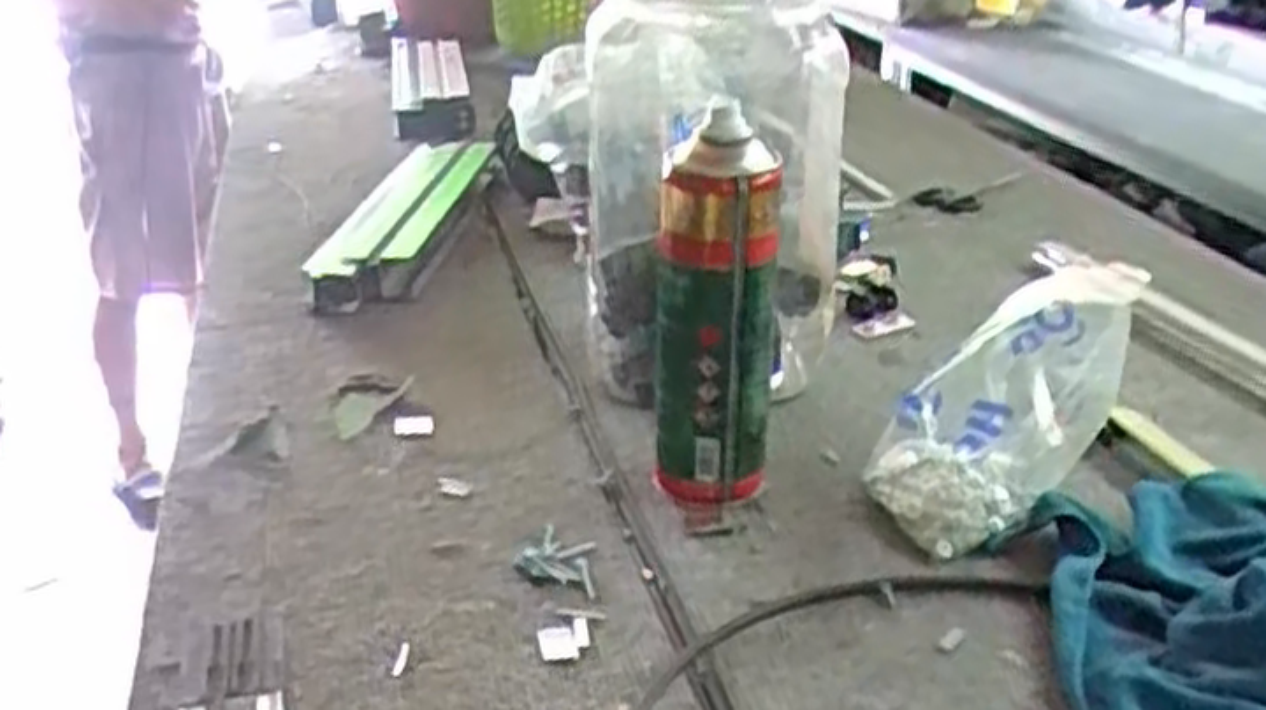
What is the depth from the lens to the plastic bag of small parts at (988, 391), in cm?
74.7
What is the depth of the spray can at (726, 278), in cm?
73.2
